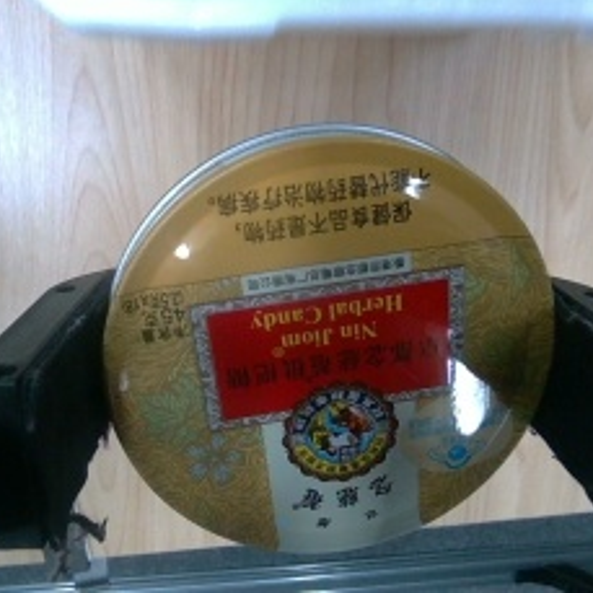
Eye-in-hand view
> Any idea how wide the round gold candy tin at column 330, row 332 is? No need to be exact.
7 centimeters
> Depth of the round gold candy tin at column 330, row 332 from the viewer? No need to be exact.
8 centimeters
